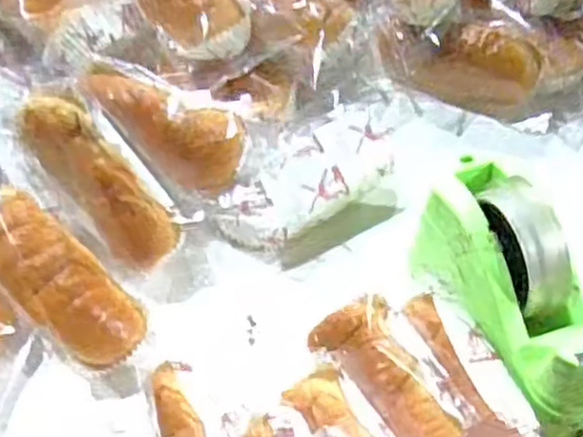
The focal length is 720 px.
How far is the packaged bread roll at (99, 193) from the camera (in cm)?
52.7
